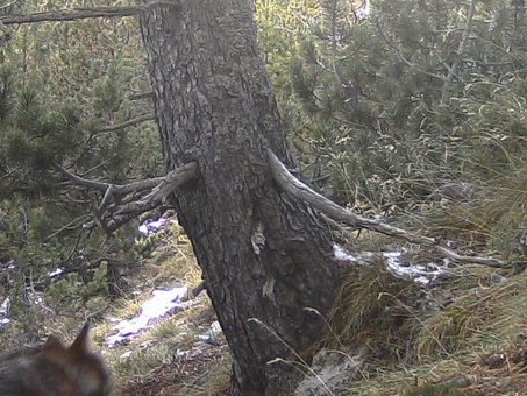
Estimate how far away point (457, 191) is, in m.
6.656
